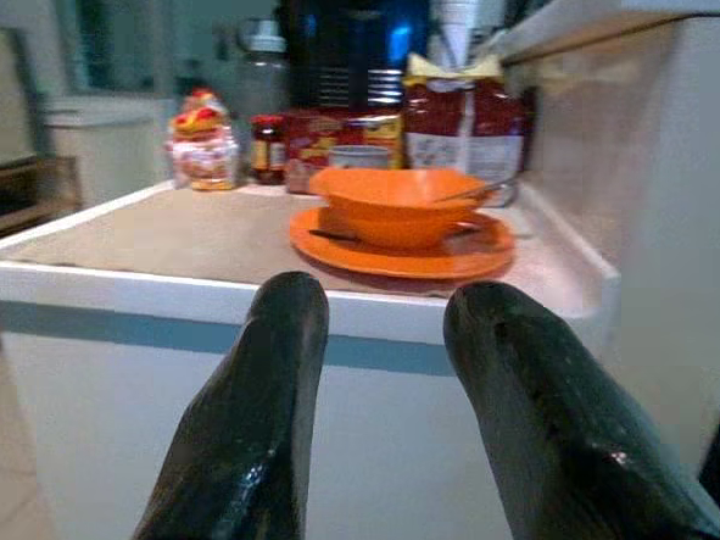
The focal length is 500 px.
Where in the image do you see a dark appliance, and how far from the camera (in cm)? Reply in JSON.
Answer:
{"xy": [355, 43], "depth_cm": 83.9}

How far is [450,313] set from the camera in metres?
0.10

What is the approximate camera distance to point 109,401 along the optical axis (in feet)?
1.51

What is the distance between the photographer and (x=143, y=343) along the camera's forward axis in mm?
428

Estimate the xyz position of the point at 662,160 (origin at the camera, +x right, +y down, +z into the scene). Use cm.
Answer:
(19.1, -6.9, 31.3)

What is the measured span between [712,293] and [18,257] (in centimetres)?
55.2

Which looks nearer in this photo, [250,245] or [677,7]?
[677,7]

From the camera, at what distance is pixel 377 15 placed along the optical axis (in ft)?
2.71

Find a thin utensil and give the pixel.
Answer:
(470, 194)

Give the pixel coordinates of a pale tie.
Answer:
(453, 68)

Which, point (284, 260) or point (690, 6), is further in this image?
point (284, 260)

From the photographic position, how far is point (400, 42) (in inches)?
32.93

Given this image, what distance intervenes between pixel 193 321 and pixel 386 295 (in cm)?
16.5

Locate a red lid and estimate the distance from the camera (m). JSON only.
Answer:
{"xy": [267, 120], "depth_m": 0.761}

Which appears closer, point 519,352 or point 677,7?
point 519,352

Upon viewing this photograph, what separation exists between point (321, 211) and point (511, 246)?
8.20 inches

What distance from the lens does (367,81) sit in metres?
0.86

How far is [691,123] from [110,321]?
0.46 metres

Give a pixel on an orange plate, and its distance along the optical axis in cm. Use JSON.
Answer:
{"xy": [403, 260], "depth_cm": 44.0}

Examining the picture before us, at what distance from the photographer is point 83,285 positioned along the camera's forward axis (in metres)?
0.41

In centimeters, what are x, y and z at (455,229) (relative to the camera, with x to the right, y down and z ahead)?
(9.7, -4.1, 50.5)

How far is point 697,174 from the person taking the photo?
0.31 meters

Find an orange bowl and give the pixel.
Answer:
(400, 206)
